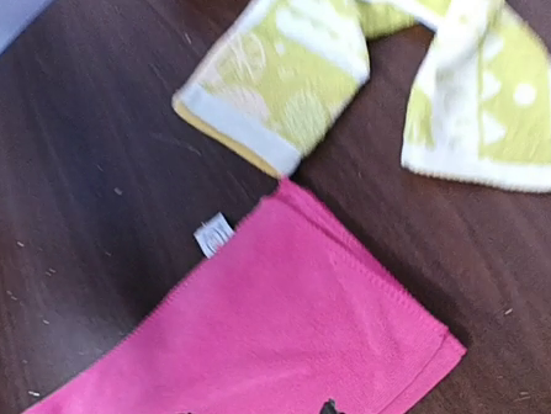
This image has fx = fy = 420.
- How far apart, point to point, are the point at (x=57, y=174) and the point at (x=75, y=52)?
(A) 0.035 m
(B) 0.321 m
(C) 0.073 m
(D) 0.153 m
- D
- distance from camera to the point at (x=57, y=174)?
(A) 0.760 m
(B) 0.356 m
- B
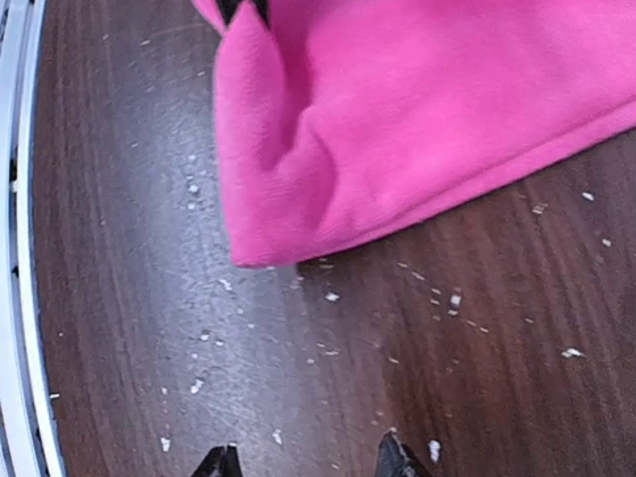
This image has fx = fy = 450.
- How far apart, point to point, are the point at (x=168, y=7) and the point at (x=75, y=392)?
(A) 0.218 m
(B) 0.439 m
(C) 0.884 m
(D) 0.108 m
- A
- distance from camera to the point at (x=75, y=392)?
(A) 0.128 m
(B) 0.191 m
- B
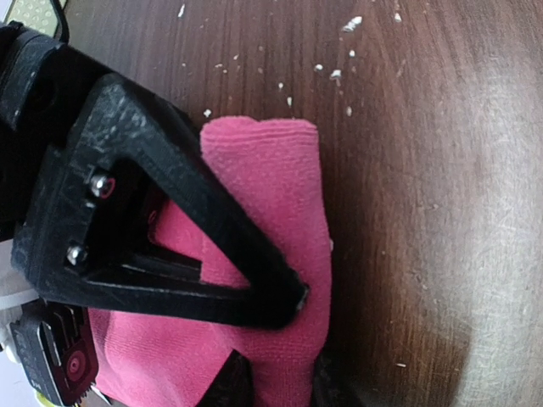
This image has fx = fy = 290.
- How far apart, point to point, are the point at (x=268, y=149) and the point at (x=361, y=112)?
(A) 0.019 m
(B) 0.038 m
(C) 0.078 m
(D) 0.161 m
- B
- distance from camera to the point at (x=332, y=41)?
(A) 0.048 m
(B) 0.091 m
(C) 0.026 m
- B
